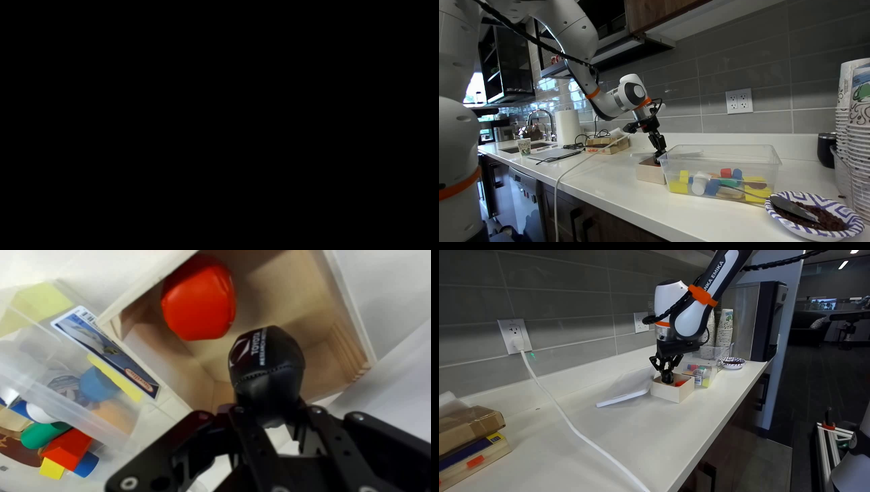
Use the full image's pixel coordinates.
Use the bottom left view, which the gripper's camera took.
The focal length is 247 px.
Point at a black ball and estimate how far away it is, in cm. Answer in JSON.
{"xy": [269, 361], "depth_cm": 13.4}
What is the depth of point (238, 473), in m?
0.087
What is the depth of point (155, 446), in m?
0.099
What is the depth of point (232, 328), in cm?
21.6
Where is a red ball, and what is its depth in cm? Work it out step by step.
Pixel: (200, 305)
Endpoints: (161, 300), (235, 295)
Size in the image = √((235 − 161)² + (300 − 295)²) = 74 px
Real size ≈ 4.8 cm
Distance = focal length × real size / size in the image = 247 × 4.8 / 74 = 16.0 cm
